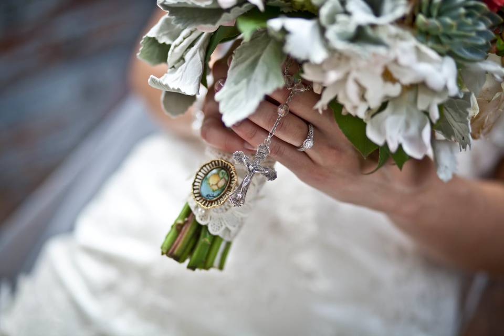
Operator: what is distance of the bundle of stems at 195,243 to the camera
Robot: Close to 38.9 cm.
